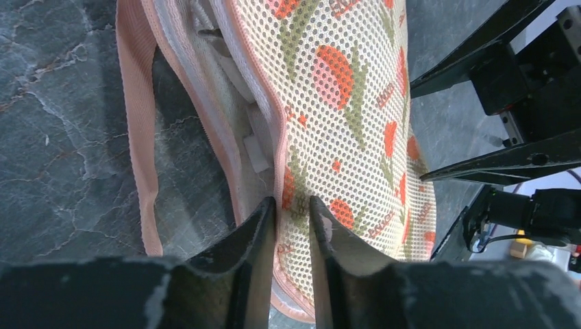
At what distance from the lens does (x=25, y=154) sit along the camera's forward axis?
115 mm

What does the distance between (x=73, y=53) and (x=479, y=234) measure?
0.61 m

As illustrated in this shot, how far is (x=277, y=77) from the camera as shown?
12.0cm

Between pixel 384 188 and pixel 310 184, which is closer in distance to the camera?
pixel 310 184

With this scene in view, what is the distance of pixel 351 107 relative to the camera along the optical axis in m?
0.14

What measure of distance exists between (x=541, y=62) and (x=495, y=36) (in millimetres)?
42

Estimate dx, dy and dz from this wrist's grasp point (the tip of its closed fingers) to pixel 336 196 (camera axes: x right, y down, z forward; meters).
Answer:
(0.023, -0.003, 0.002)

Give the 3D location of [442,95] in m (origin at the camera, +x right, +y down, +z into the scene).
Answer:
(0.182, -0.087, 0.366)

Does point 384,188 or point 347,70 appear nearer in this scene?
point 347,70

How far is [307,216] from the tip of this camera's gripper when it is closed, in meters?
0.01

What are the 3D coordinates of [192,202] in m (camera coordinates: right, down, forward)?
(-0.057, 0.021, 0.165)

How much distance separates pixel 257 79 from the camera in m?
0.12

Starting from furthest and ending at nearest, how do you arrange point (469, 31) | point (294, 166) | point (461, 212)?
point (461, 212)
point (469, 31)
point (294, 166)

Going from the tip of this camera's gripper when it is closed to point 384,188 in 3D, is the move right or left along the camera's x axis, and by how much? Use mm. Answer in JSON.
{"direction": "right", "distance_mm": 54}

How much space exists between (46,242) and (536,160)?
0.28m

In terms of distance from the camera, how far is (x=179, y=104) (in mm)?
152

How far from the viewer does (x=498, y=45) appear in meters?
0.23

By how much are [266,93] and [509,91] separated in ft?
0.74

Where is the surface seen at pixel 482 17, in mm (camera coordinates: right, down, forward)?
(270, -213, 422)

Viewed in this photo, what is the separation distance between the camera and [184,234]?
164 millimetres

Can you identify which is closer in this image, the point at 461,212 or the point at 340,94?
the point at 340,94

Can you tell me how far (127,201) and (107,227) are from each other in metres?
0.01

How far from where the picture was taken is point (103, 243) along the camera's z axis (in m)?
0.14

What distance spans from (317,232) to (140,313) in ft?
0.24

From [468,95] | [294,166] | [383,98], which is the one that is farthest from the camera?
[468,95]

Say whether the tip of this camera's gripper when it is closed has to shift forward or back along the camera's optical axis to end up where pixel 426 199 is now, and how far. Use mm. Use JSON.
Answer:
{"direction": "forward", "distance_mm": 99}

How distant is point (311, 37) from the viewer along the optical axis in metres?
0.12
